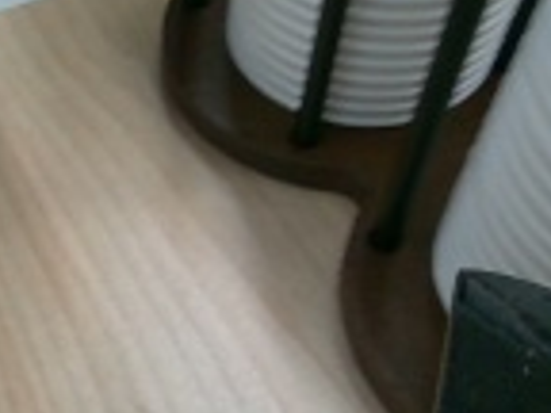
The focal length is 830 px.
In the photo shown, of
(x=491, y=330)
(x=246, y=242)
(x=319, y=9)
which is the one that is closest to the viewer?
(x=491, y=330)

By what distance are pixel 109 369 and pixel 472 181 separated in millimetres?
92

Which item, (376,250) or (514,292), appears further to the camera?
(376,250)

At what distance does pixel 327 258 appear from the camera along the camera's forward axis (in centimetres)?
22.6

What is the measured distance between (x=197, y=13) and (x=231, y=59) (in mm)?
23

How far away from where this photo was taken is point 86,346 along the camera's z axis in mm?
202

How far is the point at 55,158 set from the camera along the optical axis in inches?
9.36

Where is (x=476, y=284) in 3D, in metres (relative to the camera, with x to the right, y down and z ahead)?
(0.022, 0.009, 0.100)

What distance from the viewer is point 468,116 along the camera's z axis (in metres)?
0.244

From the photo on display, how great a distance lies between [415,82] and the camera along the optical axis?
0.228 m

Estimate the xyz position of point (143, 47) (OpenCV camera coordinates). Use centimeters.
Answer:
(-4.3, -5.1, 27.0)

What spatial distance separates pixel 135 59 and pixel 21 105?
4.0 centimetres

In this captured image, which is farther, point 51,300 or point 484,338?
point 51,300

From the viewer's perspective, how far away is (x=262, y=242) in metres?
0.227

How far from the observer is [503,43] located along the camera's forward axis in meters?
0.247

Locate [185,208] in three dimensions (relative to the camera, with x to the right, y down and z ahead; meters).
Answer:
(-0.025, 0.001, 0.231)

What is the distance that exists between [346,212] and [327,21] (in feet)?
0.186

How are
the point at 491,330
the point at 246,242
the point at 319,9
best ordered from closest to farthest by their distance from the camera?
the point at 491,330 < the point at 319,9 < the point at 246,242

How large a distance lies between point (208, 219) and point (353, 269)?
4.2 centimetres

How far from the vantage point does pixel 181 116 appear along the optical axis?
25.3 centimetres

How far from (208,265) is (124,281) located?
0.023 m

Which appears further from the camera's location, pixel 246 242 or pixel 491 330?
pixel 246 242

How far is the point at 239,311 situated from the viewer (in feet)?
0.699
